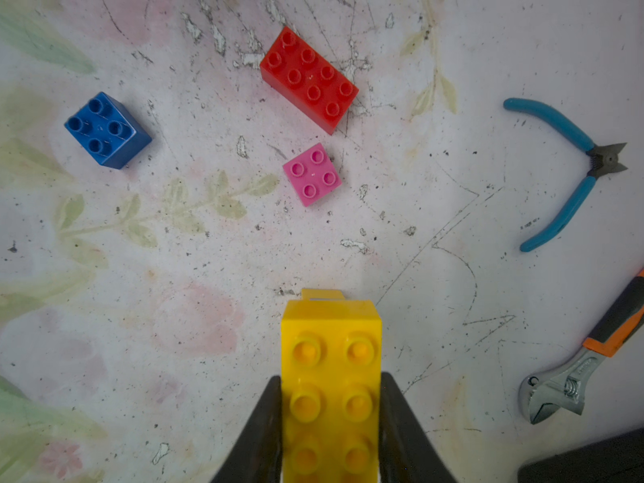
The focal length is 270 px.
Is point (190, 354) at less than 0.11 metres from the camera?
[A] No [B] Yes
A
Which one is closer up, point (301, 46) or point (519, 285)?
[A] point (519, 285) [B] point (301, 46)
B
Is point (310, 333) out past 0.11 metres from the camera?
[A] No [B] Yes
A
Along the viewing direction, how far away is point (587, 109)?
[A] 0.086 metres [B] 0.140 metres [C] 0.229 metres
C
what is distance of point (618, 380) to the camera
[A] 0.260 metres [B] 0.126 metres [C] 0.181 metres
A
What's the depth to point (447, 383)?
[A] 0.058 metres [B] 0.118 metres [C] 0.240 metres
C
